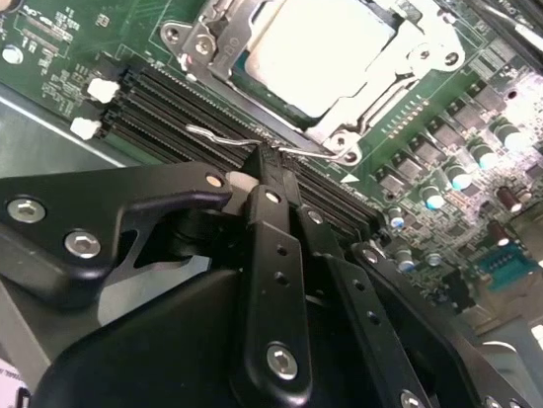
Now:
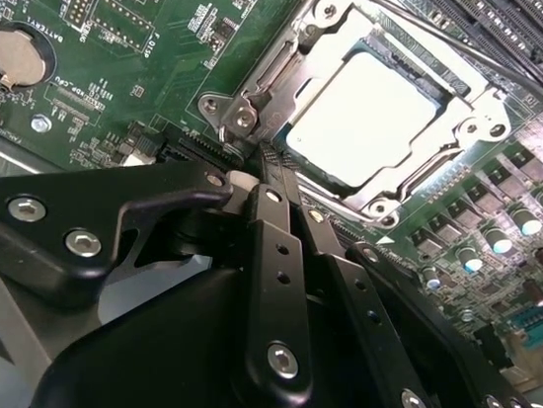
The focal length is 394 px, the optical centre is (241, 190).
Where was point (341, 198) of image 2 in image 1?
[302, 130]
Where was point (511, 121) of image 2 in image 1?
[465, 49]
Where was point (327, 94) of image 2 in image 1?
[281, 18]
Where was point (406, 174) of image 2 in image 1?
[364, 105]
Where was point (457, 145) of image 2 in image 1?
[412, 74]
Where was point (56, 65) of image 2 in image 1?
out of view
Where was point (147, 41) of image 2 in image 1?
out of view
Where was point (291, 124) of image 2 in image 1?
[249, 51]
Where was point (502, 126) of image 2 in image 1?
[455, 55]
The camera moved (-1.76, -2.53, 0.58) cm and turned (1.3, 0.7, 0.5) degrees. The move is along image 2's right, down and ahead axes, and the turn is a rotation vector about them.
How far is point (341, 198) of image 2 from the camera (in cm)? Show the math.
In image 1: (302, 130)
Lens distortion: small
Without the rotation = (302, 130) rotated by (-1.3, -0.7, -0.5) degrees = (296, 139)
Disparity in y = 139 - 198 = -59 px
Pixels from centre = 139 - 190 = -51 px
Depth = (focal length × move down - pixels from centre × move ahead) / disparity = (394 × (-2.53) - (-51) × 0.58) / (-59) = (-996.82 - (-29.58)) / (-59) = -967.24 / (-59) = 16.4 cm
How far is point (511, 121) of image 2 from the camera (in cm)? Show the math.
In image 1: (465, 49)
Lens distortion: small
Without the rotation = (465, 49) rotated by (-1.3, -0.7, -0.5) degrees = (456, 58)
Disparity in y = 58 - 121 = -63 px
Pixels from centre = 58 - 190 = -132 px
Depth = (focal length × move down - pixels from centre × move ahead) / disparity = (394 × (-2.53) - (-132) × 0.58) / (-63) = (-996.82 - (-76.56)) / (-63) = -920.26 / (-63) = 14.6 cm
